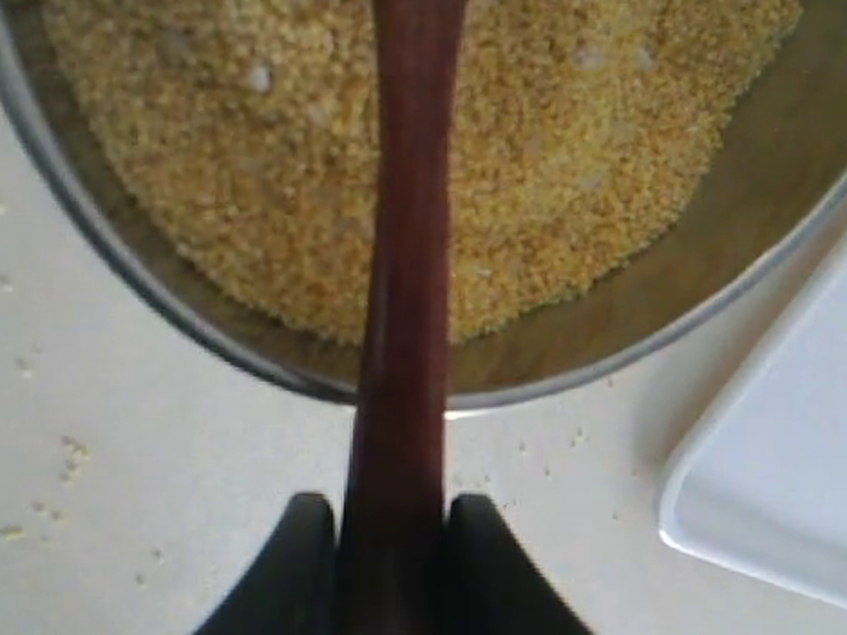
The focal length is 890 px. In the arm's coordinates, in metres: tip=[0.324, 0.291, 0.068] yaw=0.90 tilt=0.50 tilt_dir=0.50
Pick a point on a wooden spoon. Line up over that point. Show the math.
Wooden spoon: at (408, 252)
Where the gripper would land: (223, 309)
Gap right in the image ≈ 0.004 m
Gap up in the image ≈ 0.043 m
Image right, in the arm's axes = (cos(yaw), sin(yaw)) = (cos(0.90), sin(0.90)) = (0.622, 0.783)
Image up, in the arm's axes = (-sin(yaw), cos(yaw)) = (-0.783, 0.622)
Move = gap right * image right + gap up * image up = 0.004 * (0.622, 0.783) + 0.043 * (-0.783, 0.622) = (-0.031, 0.030) m
Target = tip + move = (0.324, 0.291) + (-0.031, 0.030) = (0.293, 0.321) m
Distance to move = sqrt((-0.031)^2 + 0.030^2) = 0.043 m
Lined up before moving (within 0.02 m)? 0.043 >= 0.02, so no
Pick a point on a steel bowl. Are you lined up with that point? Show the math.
Steel bowl: at (688, 313)
Where the gripper would land: (223, 309)
Gap right in the image ≈ 0.056 m
Gap up in the image ≈ 0.020 m
Image right, in the arm's axes = (cos(yaw), sin(yaw)) = (cos(0.90), sin(0.90)) = (0.622, 0.783)
Image up, in the arm's axes = (-sin(yaw), cos(yaw)) = (-0.783, 0.622)
Move = gap right * image right + gap up * image up = 0.056 * (0.622, 0.783) + 0.020 * (-0.783, 0.622) = (0.019, 0.056) m
Target = tip + move = (0.324, 0.291) + (0.019, 0.056) = (0.343, 0.347) m
Distance to move = sqrt(0.019^2 + 0.056^2) = 0.059 m
Lined up (within 0.02 m)? 0.059 >= 0.02, so no
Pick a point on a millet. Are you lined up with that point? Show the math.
Millet: at (580, 107)
Where the gripper would land: (223, 309)
Gap right in the image ≈ 0.045 m
Gap up in the image ≈ 0.048 m
Image right, in the arm's axes = (cos(yaw), sin(yaw)) = (cos(0.90), sin(0.90)) = (0.622, 0.783)
Image up, in the arm's axes = (-sin(yaw), cos(yaw)) = (-0.783, 0.622)
Move = gap right * image right + gap up * image up = 0.045 * (0.622, 0.783) + 0.048 * (-0.783, 0.622) = (-0.010, 0.065) m
Target = tip + move = (0.324, 0.291) + (-0.010, 0.065) = (0.314, 0.356) m
Distance to move = sqrt((-0.010)^2 + 0.065^2) = 0.066 m
Lined up (within 0.02 m)? 0.066 >= 0.02, so no
